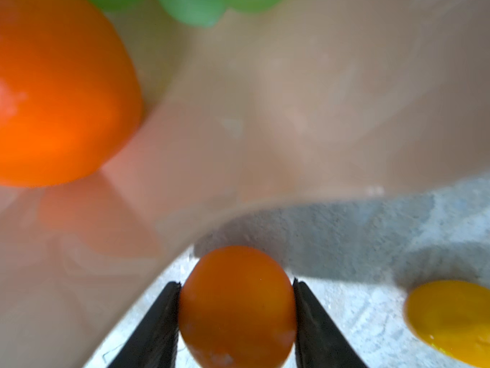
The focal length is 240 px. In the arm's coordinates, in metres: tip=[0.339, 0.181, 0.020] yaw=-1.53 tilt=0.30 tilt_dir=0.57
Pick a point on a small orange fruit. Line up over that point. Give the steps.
Small orange fruit: at (236, 317)
Spot straight below the gripper: (231, 295)
Error right in the image: about 0.004 m
Error up in the image: about 0.010 m, ignoring height (the point only appears below the landing spot because of the viewpoint)
Image right, in the arm's axes = (cos(yaw), sin(yaw)) = (cos(-1.53), sin(-1.53)) = (0.041, -0.999)
Image up, in the arm's axes = (-sin(yaw), cos(yaw)) = (0.999, 0.041)
Move = error right * image right + error up * image up = 0.004 * (0.041, -0.999) + 0.010 * (0.999, 0.041) = (0.010, -0.004) m
Goal = tip + move = (0.339, 0.181) + (0.010, -0.004) = (0.349, 0.177) m
Distance to move = sqrt(0.010^2 + (-0.004)^2) = 0.011 m
Lined up to begin with (within 0.02 m)? 0.011 < 0.02, so yes
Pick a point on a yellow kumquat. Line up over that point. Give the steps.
Yellow kumquat: at (473, 325)
Spot straight below the gripper: (231, 295)
Error right in the image: about 0.079 m
Error up in the image: about 0.003 m
Image right, in the arm's axes = (cos(yaw), sin(yaw)) = (cos(-1.53), sin(-1.53)) = (0.041, -0.999)
Image up, in the arm's axes = (-sin(yaw), cos(yaw)) = (0.999, 0.041)
Move = error right * image right + error up * image up = 0.079 * (0.041, -0.999) + 0.003 * (0.999, 0.041) = (0.006, -0.079) m
Goal = tip + move = (0.339, 0.181) + (0.006, -0.079) = (0.345, 0.102) m
Distance to move = sqrt(0.006^2 + (-0.079)^2) = 0.079 m
Lined up to begin with (within 0.02 m)? 0.079 >= 0.02, so no
